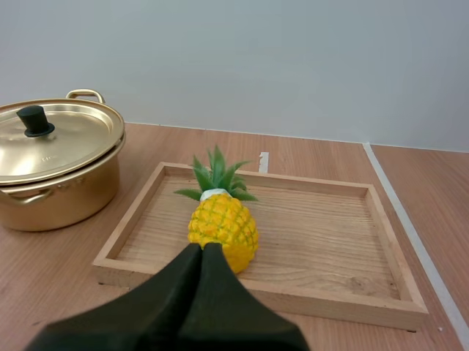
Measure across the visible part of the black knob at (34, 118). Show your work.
Actual size: about 3.1 cm
Edges: (29, 106), (42, 135)
Size in pixels = sqrt((42 - 29)^2 + (135 - 106)^2) = 32 px
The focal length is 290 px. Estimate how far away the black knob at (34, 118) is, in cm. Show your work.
Distance = focal length * actual size / size in pixels = 290 * 3.1 / 32 = 28.1 cm
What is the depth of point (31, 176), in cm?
23.8
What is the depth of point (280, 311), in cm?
22.5
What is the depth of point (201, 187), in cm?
27.8
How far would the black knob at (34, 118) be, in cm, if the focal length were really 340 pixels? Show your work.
Distance = focal length * actual size / size in pixels = 340 * 3.1 / 32 = 32.9 cm
